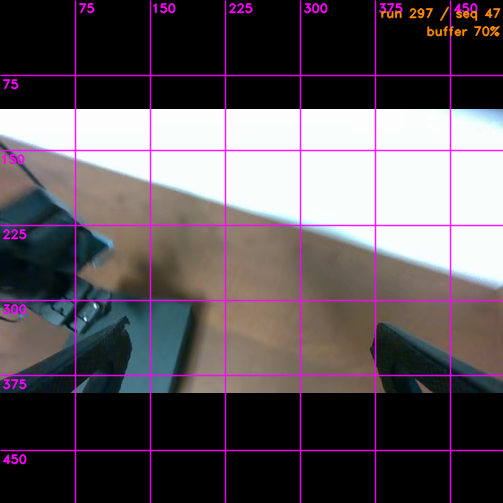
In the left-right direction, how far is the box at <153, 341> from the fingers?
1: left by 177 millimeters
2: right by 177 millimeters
1
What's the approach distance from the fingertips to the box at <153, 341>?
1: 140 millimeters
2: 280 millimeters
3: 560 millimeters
2
